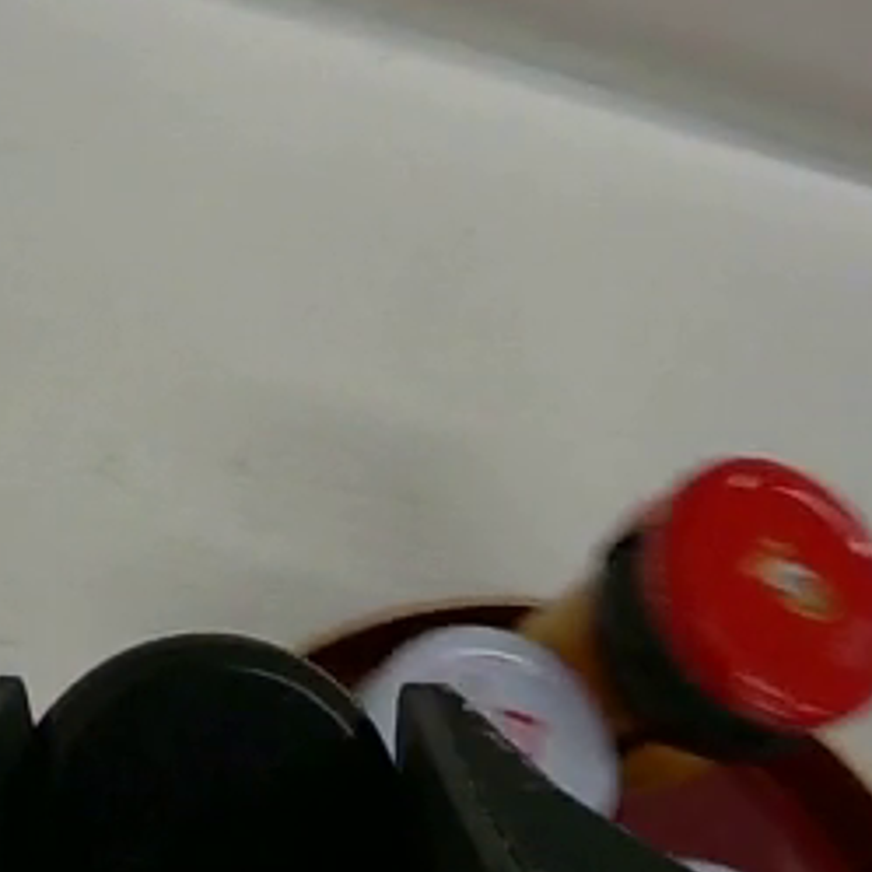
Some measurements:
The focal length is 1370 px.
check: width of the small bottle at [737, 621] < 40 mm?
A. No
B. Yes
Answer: A
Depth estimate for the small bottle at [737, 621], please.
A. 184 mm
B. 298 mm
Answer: B
